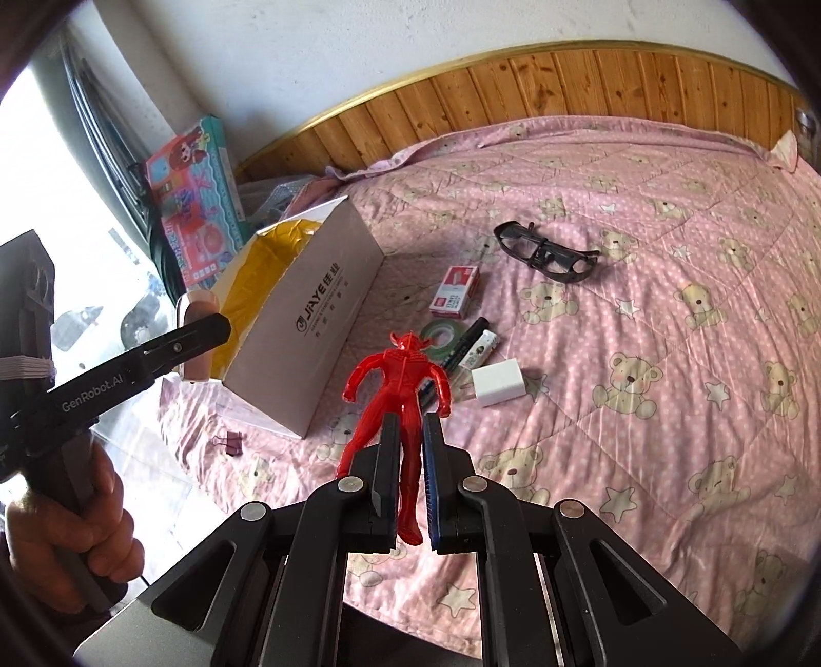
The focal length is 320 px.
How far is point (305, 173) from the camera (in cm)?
86.0
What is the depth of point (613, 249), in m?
0.307
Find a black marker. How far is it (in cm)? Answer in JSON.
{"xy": [468, 339], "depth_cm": 31.2}
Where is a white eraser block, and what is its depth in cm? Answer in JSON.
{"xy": [497, 383], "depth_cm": 25.8}
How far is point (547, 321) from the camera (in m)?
0.294
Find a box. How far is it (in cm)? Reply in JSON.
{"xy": [280, 369], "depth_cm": 30.7}
